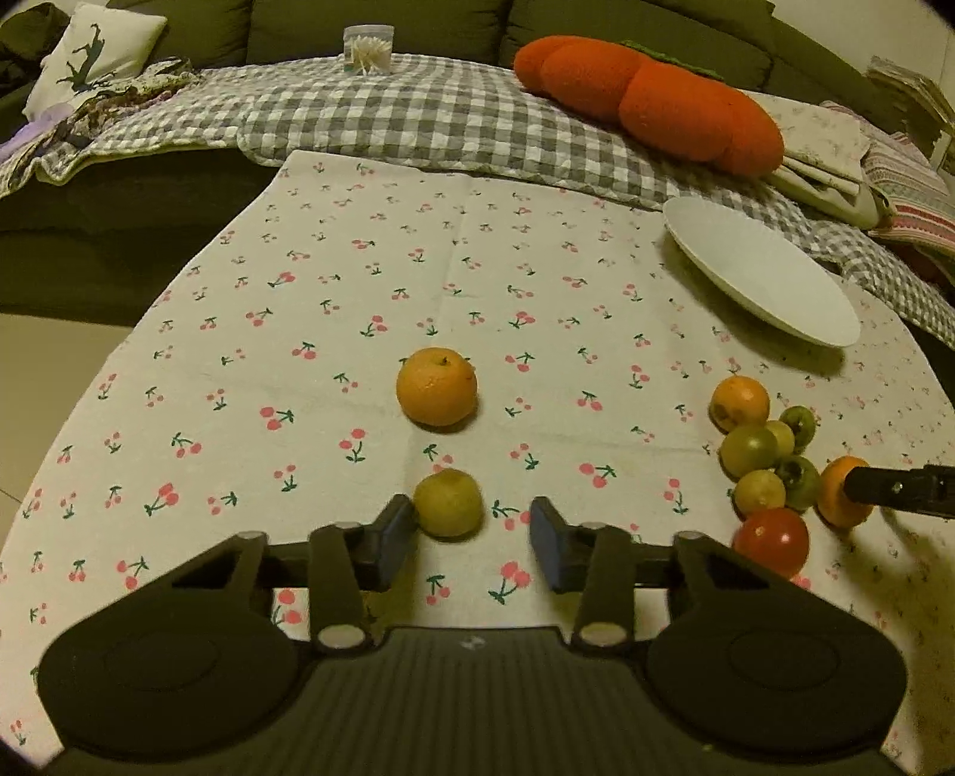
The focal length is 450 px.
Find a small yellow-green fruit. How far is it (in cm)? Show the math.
Location: (448, 503)
Edges: (441, 471), (457, 540)
Size in the image = sqrt((457 - 441)^2 + (540 - 471)^2) = 71 px
Actual size: about 2.7 cm
Depth = focal length * actual size / size in the image = 450 * 2.7 / 71 = 17.1 cm
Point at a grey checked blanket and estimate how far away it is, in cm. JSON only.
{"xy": [417, 120], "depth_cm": 37.3}
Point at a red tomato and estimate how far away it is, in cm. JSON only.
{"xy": [771, 540], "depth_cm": 15.0}
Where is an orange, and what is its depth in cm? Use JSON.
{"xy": [437, 387], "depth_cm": 18.7}
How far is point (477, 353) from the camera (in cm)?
23.6
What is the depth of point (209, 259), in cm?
26.3
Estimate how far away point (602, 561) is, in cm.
8.7
